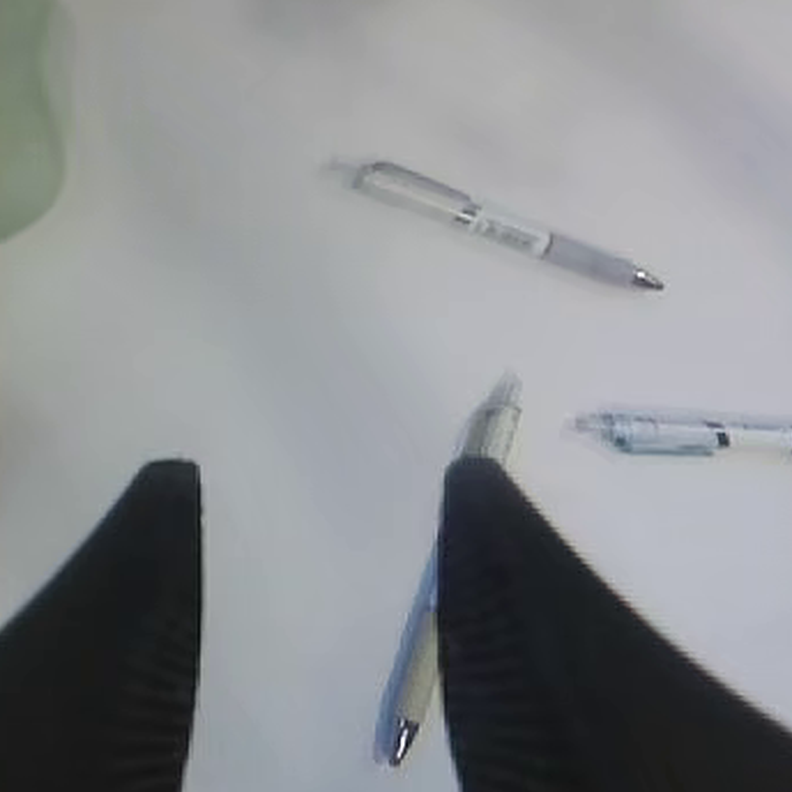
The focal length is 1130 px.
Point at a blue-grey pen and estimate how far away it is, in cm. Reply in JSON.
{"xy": [385, 183], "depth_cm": 45.8}
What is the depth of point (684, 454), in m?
0.46
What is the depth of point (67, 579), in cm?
9.2
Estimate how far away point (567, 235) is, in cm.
47.5
